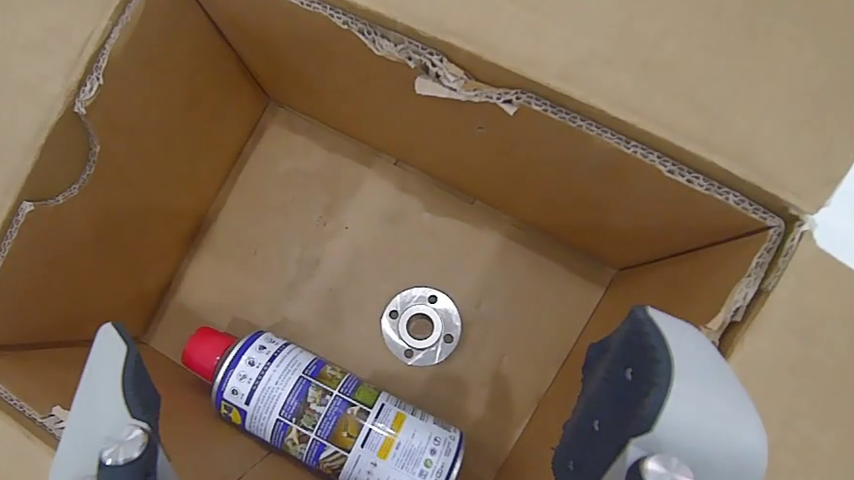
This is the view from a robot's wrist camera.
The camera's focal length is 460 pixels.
Cutting a strip off one side of this photo to lose the red cap at pixel <208, 353> but keep the round metal flange, which side should I cut, left or right?
A: right
B: left
B

If the robot exchanged the positions of the red cap at pixel <208, 353> and the round metal flange, would the red cap at pixel <208, 353> appear on the left or right of the round metal flange?
A: right
B: left
A

